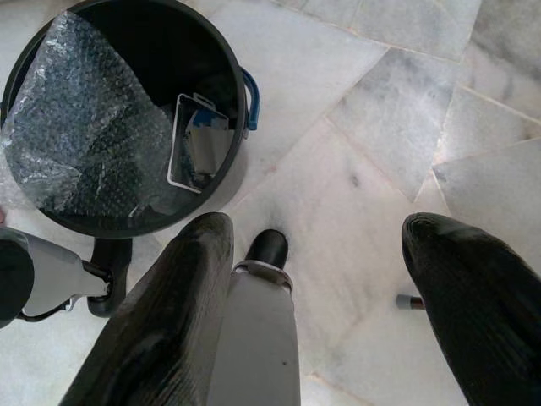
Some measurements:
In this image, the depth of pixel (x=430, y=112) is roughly 634 millimetres.
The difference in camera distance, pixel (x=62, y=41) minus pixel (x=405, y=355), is -220 millimetres.
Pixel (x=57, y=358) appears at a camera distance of 656 millimetres.
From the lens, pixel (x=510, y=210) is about 623 millimetres away.
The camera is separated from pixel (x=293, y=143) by 637 millimetres.
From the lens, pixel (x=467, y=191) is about 629 millimetres away.
